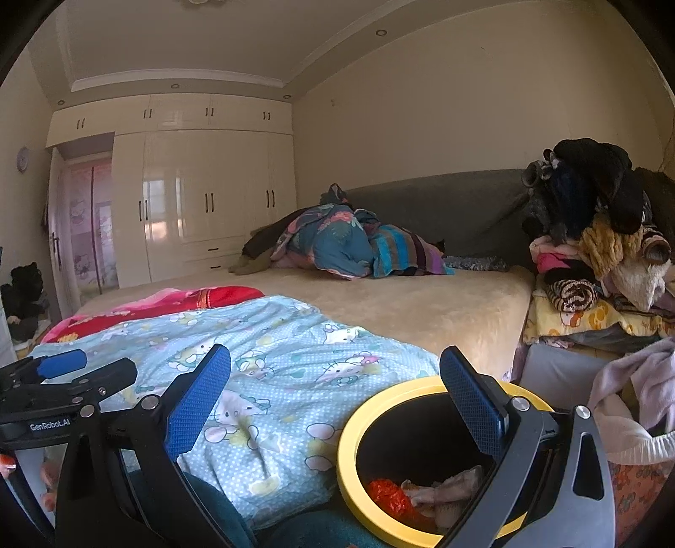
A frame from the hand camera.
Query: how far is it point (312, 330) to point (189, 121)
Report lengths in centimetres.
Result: Just about 312 cm.
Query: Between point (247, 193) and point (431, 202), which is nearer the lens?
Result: Looks like point (431, 202).
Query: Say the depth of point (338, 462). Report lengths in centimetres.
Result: Around 21 cm.
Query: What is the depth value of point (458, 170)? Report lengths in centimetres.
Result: It's about 167 cm away.
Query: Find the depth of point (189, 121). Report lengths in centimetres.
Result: 231 cm.
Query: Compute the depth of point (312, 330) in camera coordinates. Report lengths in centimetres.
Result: Around 56 cm.
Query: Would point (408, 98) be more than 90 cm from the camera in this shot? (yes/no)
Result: Yes.
